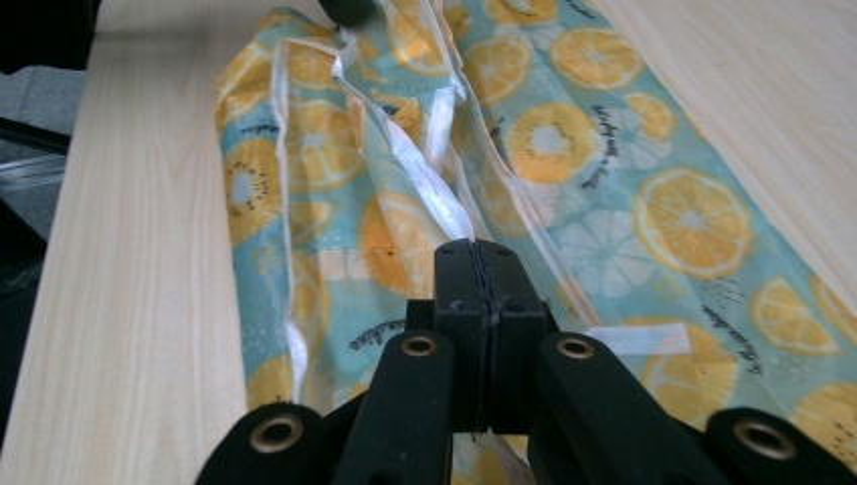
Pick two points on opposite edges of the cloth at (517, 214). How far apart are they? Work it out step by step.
Real span ≈ 23.9 cm
Edges: (226, 184), (787, 242)
Apparent span = sqrt((787 - 226)^2 + (242 - 184)^2) = 564 px
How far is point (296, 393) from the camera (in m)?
0.102
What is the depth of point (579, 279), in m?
0.196
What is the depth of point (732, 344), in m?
0.173
